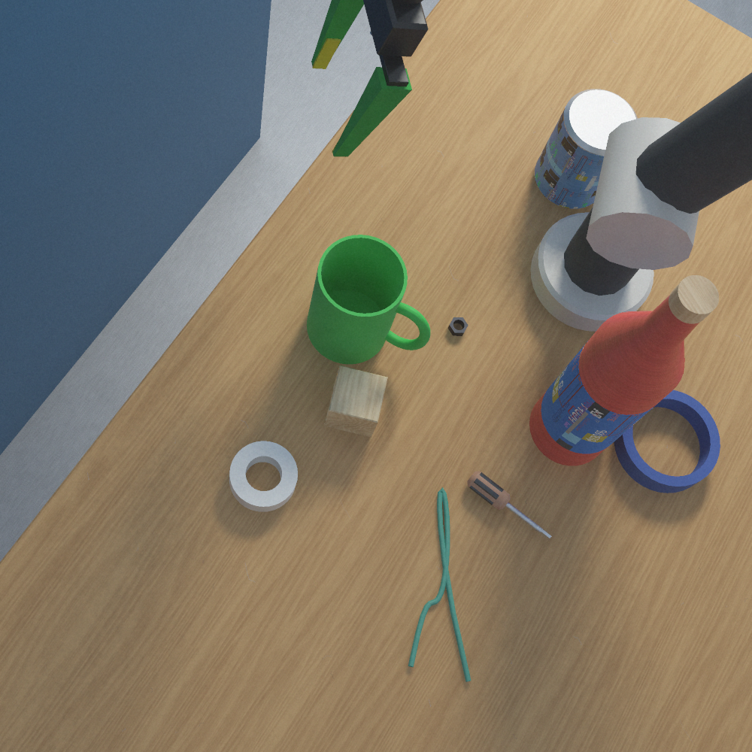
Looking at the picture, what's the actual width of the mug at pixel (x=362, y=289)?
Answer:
~3.6 inches
